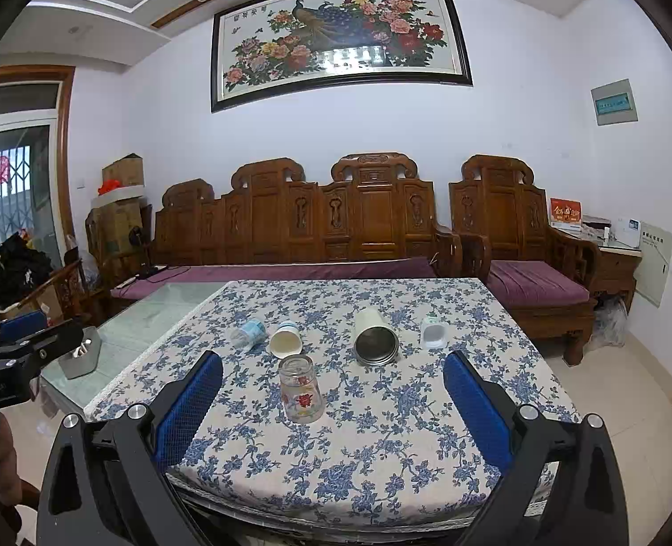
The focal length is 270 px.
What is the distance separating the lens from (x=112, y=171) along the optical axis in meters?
1.655

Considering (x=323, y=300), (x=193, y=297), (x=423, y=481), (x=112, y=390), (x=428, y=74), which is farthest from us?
(x=428, y=74)

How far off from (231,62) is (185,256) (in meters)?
1.551

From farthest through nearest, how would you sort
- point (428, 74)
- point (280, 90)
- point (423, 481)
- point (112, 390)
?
1. point (280, 90)
2. point (428, 74)
3. point (112, 390)
4. point (423, 481)

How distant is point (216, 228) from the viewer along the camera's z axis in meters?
1.821

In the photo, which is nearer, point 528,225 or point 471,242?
point 471,242

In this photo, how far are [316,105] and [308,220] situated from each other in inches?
30.68

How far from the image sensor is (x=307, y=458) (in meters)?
0.331

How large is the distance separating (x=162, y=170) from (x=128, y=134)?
726 millimetres

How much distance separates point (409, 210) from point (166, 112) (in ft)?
6.996

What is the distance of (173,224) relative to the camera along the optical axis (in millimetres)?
1892

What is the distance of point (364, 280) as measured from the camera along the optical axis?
3.292 feet

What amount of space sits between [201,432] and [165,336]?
16.27 inches

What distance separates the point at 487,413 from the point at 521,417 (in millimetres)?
13

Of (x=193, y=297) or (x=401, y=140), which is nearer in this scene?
(x=193, y=297)

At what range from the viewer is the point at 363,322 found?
56.2cm

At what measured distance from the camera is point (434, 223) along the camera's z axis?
1.526 m

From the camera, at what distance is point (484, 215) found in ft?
4.849

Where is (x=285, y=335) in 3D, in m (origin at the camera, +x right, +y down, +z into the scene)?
(-0.109, 0.135, 0.575)

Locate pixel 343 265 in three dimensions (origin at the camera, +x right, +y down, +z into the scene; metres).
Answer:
(0.045, -0.043, 1.560)

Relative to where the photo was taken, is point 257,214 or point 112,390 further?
point 257,214

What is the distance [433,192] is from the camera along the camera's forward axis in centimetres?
153.6

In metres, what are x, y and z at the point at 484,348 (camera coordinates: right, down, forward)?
(0.339, 0.171, 0.539)
